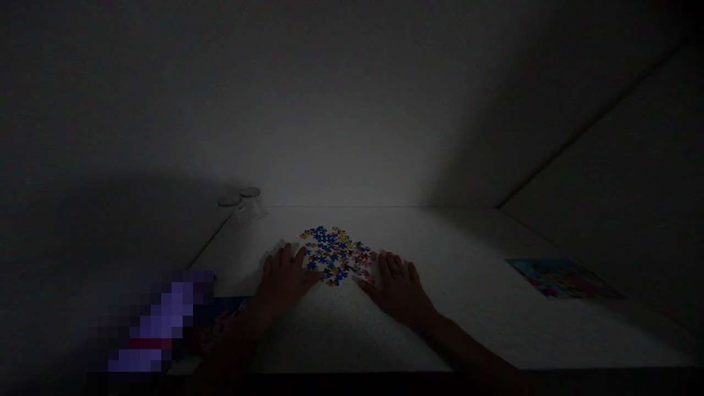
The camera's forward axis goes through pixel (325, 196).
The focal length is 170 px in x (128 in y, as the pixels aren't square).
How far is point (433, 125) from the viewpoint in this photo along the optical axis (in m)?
0.54

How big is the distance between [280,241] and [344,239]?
170 millimetres

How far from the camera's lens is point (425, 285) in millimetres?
627

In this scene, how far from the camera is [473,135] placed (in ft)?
1.71

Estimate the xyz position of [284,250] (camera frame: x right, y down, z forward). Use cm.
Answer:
(-9.5, 16.6, 40.0)

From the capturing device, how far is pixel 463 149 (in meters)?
0.54

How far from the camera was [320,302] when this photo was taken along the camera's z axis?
1.054ft

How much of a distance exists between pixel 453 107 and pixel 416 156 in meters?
0.20

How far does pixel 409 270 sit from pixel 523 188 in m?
0.51

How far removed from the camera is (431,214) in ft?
2.02

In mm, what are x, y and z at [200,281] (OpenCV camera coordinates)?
(-264, 236, 362)

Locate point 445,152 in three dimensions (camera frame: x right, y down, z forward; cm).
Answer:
(38.9, -19.5, 55.6)

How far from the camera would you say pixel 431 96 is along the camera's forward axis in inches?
20.17

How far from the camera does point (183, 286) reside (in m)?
0.32

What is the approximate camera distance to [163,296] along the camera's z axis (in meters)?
0.29
